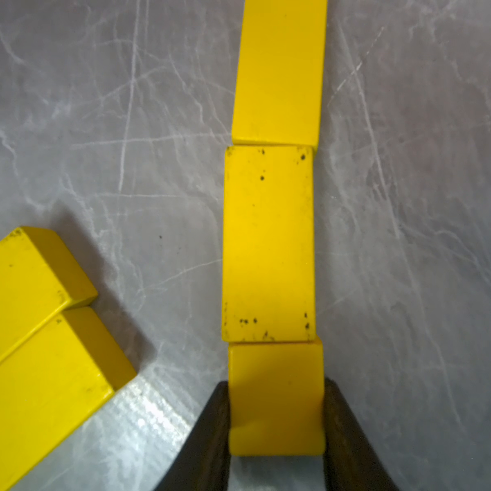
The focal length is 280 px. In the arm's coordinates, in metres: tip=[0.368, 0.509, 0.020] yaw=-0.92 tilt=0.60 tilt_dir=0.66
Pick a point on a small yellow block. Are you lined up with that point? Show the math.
Small yellow block: pixel (277, 374)
Where the gripper would land if lowered vertically: (279, 397)
Error right in the picture ≈ 0.000 m
Error up in the picture ≈ 0.010 m
Picture right, in the arm's axes = (cos(yaw), sin(yaw)) = (cos(-0.92), sin(-0.92)) = (0.606, -0.796)
Picture up, in the arm's axes = (-sin(yaw), cos(yaw)) = (0.796, 0.606)
Move = error right × picture right + error up × picture up = 0.000 × (0.606, -0.796) + 0.010 × (0.796, 0.606) = (0.008, 0.006) m
Goal = tip + move = (0.368, 0.509) + (0.008, 0.006) = (0.376, 0.515) m
Distance to move = √(0.008² + 0.006²) = 0.010 m
Lined up (within 0.02 m)? 0.010 < 0.02, so yes
